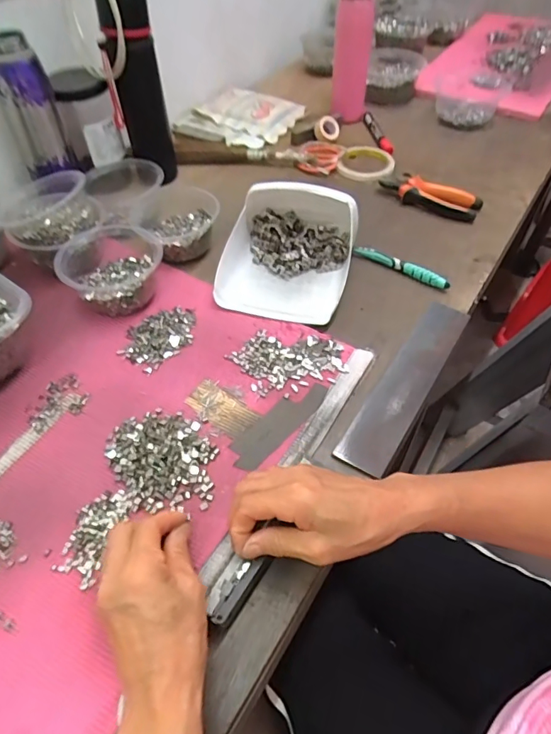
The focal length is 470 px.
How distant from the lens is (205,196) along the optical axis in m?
0.638

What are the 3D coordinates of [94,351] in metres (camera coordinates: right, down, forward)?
(-0.201, -0.017, 0.521)

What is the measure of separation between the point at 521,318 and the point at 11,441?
1407 millimetres

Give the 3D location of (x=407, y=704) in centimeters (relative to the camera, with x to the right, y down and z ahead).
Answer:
(13.1, 33.5, 46.7)

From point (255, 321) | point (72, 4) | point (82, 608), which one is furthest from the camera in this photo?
point (72, 4)

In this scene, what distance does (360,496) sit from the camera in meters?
0.333

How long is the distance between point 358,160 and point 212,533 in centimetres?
64.7

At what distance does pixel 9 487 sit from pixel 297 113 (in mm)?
801

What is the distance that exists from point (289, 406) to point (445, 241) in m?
0.352

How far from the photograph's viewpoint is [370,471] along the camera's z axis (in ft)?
1.428

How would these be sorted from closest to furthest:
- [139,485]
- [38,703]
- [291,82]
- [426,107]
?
[38,703], [139,485], [426,107], [291,82]

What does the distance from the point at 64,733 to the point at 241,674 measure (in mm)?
120

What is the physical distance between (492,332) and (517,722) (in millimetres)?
1262

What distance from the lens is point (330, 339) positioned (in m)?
0.519

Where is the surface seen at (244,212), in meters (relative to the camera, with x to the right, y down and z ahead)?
(-0.041, -0.202, 0.616)

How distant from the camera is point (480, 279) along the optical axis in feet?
1.977

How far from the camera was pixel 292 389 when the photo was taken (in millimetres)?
481

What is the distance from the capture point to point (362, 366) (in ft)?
1.640

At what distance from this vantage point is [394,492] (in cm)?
34.0

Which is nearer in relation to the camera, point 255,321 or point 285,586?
point 285,586

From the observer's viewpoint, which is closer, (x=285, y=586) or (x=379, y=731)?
(x=285, y=586)

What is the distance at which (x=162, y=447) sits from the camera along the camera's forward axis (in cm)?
42.6
